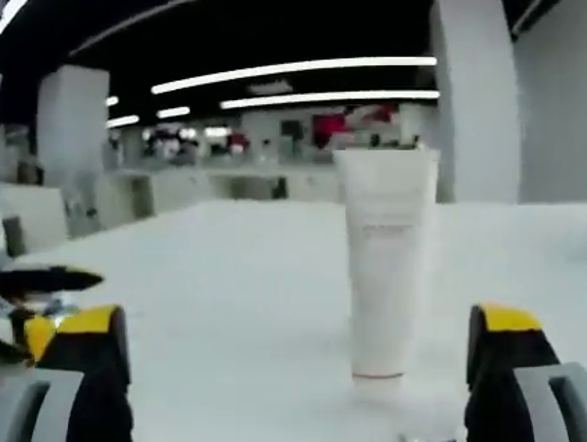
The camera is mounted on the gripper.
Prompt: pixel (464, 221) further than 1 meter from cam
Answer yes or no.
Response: no

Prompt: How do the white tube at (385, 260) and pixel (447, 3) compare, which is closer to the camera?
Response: white tube at (385, 260)

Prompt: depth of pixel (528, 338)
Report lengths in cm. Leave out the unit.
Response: 6.7

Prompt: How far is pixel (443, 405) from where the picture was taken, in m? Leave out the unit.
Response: 0.179

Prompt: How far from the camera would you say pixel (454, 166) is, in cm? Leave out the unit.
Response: 225.0

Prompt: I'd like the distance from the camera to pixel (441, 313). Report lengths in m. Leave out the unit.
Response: 0.314

